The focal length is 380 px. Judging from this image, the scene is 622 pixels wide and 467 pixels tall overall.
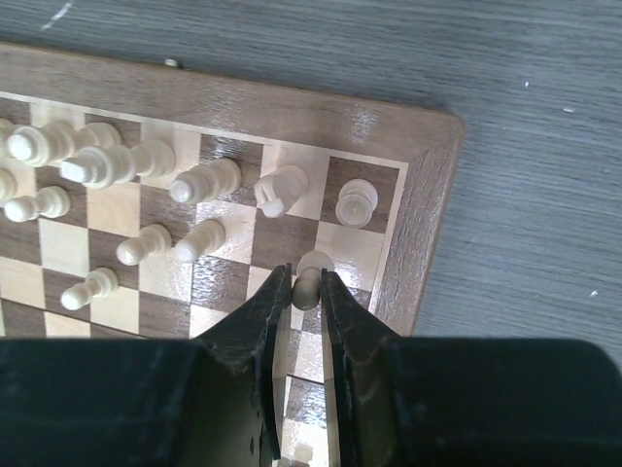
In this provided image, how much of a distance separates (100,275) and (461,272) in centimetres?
18.9

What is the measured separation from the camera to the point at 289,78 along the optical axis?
185 mm

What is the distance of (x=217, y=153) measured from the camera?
0.579 feet

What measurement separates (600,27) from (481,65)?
47 millimetres

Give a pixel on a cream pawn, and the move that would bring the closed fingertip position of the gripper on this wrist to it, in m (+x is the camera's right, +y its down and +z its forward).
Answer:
(308,284), offset (0.001, 0.002, -0.004)

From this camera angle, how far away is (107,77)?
0.577 ft

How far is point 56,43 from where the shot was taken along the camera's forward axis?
201 millimetres

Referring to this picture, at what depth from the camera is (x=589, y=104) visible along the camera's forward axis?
0.540 feet

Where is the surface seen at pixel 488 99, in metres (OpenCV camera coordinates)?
(0.080, -0.060, 0.171)

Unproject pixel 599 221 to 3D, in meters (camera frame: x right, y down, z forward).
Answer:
(0.135, -0.006, 0.177)

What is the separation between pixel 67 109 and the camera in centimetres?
18.4

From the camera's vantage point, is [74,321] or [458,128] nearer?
[458,128]

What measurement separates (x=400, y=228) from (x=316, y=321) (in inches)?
2.50

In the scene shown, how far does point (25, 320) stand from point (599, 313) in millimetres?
321

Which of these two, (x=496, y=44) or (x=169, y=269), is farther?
(x=169, y=269)

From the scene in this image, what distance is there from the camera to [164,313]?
0.207 m

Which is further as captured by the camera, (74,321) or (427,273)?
(74,321)

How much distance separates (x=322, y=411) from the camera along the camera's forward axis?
0.207 metres
